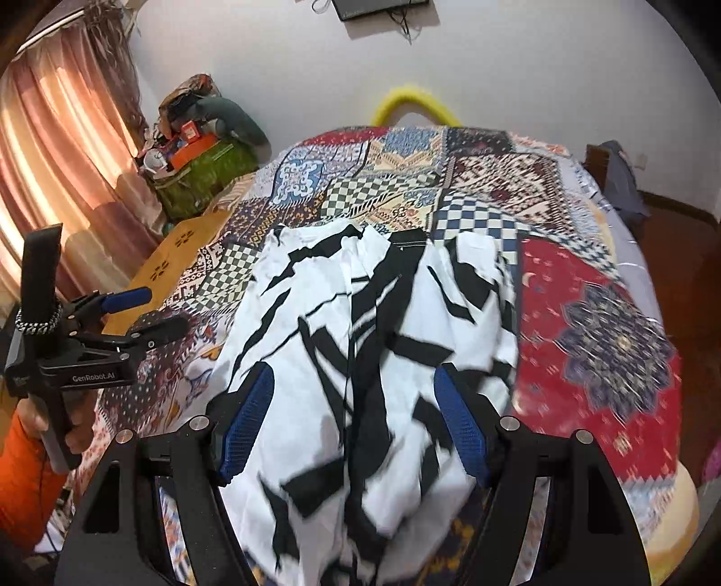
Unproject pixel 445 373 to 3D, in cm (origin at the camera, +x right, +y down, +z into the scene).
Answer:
(3.6, 2.9, 10.1)

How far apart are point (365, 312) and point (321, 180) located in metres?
0.450

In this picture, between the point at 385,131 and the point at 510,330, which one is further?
the point at 385,131

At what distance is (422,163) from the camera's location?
0.489 meters

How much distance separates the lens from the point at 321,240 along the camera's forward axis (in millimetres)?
245

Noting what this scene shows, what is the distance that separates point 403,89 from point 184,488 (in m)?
1.429

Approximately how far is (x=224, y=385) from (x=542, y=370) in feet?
0.870

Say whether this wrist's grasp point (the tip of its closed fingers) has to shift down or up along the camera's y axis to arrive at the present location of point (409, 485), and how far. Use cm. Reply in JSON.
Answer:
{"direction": "down", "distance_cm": 7.4}

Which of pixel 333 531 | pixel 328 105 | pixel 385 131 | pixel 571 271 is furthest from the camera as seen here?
pixel 328 105

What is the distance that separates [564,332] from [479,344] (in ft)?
0.253

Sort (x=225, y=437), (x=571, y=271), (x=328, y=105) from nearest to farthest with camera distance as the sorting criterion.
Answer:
(x=225, y=437) → (x=571, y=271) → (x=328, y=105)

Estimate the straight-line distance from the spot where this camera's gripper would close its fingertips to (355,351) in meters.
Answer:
0.049

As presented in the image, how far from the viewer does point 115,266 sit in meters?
1.208

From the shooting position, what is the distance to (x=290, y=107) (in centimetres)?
123.3

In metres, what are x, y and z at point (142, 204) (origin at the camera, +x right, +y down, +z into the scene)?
(-1.360, -0.610, 1.353)

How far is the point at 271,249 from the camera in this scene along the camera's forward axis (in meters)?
0.267

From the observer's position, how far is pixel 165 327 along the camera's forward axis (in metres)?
0.171

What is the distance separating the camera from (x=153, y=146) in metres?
1.294

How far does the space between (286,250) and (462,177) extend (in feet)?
1.147

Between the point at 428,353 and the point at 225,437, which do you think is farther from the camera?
the point at 428,353

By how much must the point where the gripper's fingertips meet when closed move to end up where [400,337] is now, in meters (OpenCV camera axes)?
(0.031, -0.011, 0.057)

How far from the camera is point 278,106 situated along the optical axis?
1237 millimetres

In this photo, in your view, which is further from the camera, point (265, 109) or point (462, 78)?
point (265, 109)

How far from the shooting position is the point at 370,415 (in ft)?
0.556

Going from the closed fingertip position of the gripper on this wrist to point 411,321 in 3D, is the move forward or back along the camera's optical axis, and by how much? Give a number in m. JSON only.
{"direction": "forward", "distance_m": 0.058}

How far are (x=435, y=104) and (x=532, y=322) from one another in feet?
4.163

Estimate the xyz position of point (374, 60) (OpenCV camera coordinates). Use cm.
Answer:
(9.8, -108.6, 92.0)
